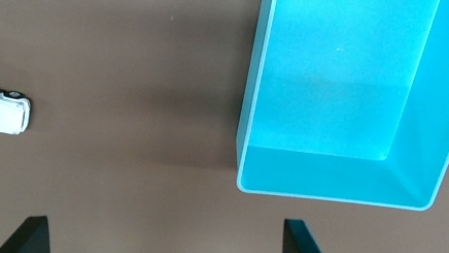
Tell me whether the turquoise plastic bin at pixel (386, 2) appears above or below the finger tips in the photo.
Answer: above
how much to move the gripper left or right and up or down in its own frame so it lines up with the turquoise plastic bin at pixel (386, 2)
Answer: 0.251 meters right and 0.122 meters up
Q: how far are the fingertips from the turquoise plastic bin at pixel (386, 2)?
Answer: 0.443 meters
